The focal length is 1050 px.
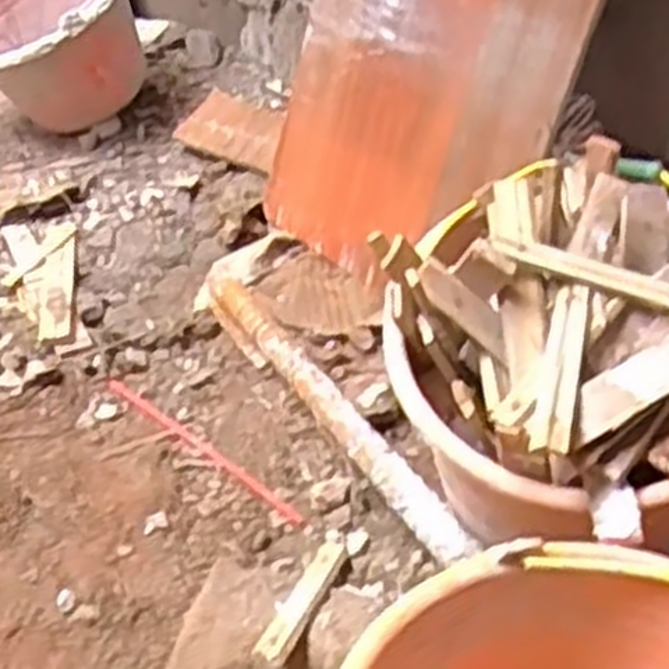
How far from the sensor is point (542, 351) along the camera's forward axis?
75.3 centimetres

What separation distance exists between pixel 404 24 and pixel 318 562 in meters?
0.513

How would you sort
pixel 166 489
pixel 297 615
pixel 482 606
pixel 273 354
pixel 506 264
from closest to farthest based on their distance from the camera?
1. pixel 482 606
2. pixel 506 264
3. pixel 297 615
4. pixel 166 489
5. pixel 273 354

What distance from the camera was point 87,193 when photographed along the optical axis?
1273 mm

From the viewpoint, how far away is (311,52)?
3.680 feet

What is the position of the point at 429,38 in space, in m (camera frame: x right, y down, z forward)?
(0.094, -0.289, 1.010)

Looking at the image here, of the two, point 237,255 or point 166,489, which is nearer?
point 166,489

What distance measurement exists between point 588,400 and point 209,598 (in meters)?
0.364

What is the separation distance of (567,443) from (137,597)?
1.322 feet

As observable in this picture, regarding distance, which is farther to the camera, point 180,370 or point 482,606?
point 180,370

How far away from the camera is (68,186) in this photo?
127.2 cm

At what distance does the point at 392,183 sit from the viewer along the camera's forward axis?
109.1 cm

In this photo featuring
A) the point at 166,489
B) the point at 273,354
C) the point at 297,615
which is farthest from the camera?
the point at 273,354

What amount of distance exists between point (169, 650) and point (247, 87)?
848mm

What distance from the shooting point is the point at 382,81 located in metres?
1.067

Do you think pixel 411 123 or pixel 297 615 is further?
pixel 411 123

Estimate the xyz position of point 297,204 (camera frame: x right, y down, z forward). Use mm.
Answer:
(-42, -148, 1191)

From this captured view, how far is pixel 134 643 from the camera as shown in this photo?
2.848ft

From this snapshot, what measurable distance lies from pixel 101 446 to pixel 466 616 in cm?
46.5

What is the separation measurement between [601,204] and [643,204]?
42mm

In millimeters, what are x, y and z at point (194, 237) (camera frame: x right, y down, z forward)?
(-165, -114, 1230)

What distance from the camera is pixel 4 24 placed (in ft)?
4.632

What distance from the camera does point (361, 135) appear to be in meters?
1.104
